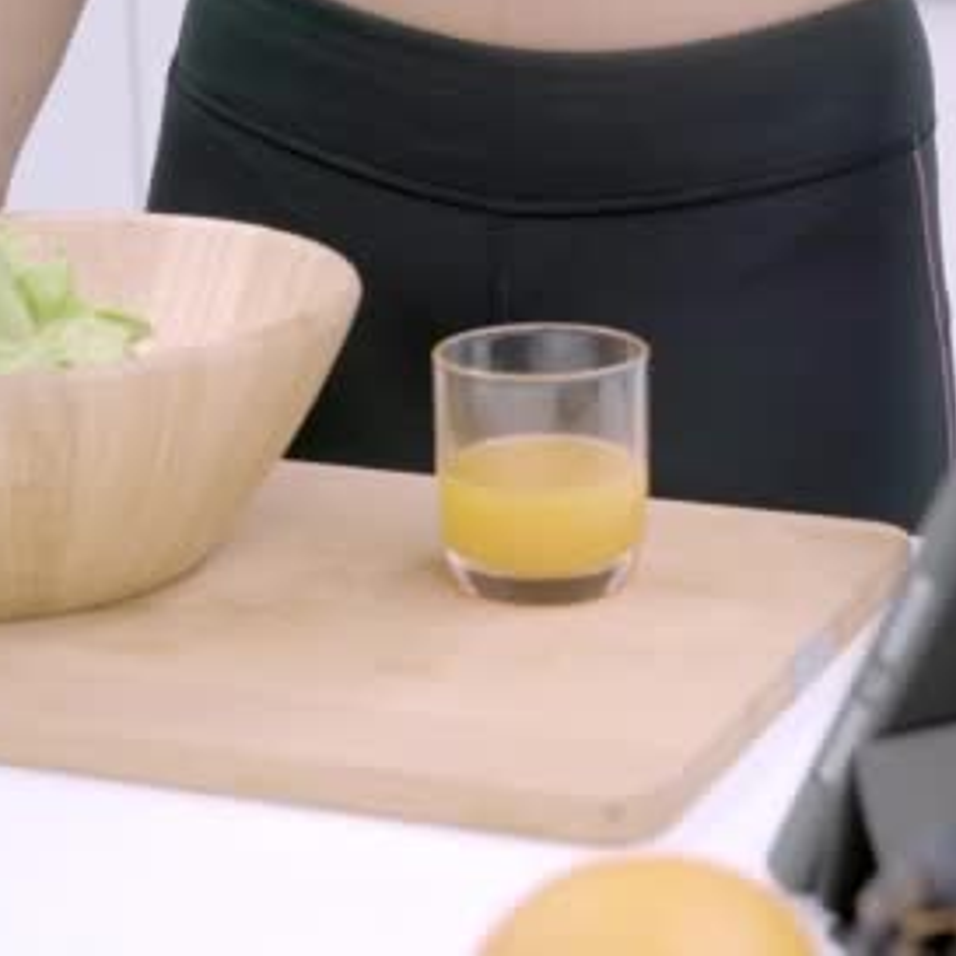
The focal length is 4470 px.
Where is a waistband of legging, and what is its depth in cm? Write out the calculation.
Location: (551, 99)
Edges: (173, 71), (929, 120)
Span in pixels = sqrt((929 - 173)^2 + (120 - 71)^2) = 758 px
Real span ≈ 28.6 cm
Distance = focal length * real span / span in pixels = 4470 * 28.6 / 758 = 168.7 cm
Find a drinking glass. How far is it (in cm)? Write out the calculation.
Location: (541, 460)
Edges: (541, 323), (541, 600)
Span in pixels = 600 - 323 = 277 px
Real span ≈ 9.0 cm
Distance = focal length * real span / span in pixels = 4470 * 9.0 / 277 = 145.2 cm
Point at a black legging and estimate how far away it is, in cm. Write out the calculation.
Location: (600, 225)
Edges: (173, 99), (943, 323)
Span in pixels = sqrt((943 - 173)^2 + (323 - 99)^2) = 802 px
Real span ≈ 30.4 cm
Distance = focal length * real span / span in pixels = 4470 * 30.4 / 802 = 169.4 cm
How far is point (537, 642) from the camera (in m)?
1.41
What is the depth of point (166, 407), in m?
1.40
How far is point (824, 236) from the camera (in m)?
1.70
